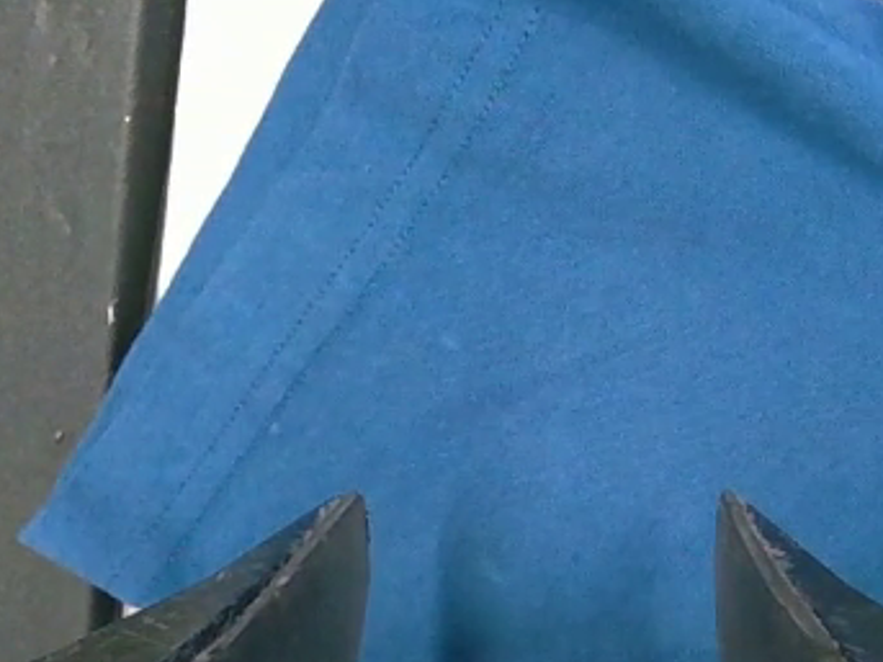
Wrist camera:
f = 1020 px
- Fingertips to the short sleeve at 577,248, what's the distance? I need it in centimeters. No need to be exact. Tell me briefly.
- The fingertips are 6 centimeters from the short sleeve at 577,248.
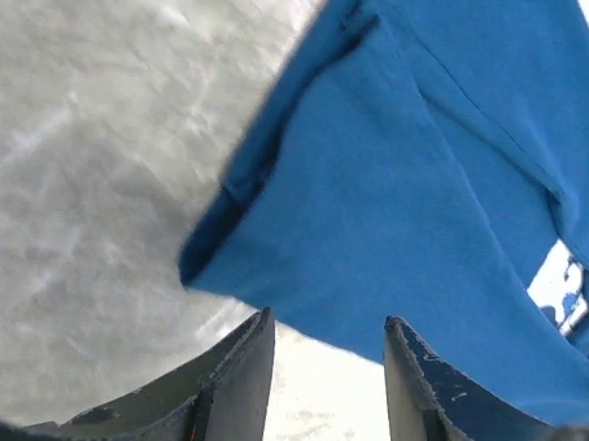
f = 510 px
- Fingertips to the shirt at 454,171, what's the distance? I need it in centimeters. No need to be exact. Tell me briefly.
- The fingertips are 14 centimeters from the shirt at 454,171.
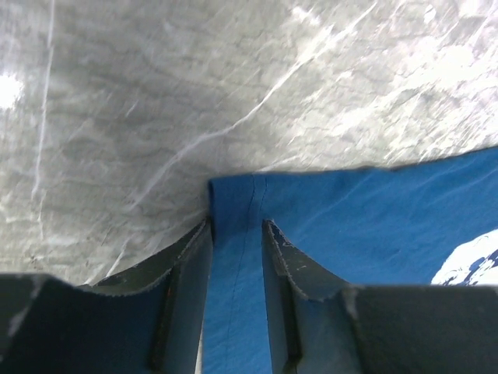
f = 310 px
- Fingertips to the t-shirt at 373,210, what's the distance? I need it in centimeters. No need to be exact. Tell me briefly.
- The fingertips are 11 centimeters from the t-shirt at 373,210.
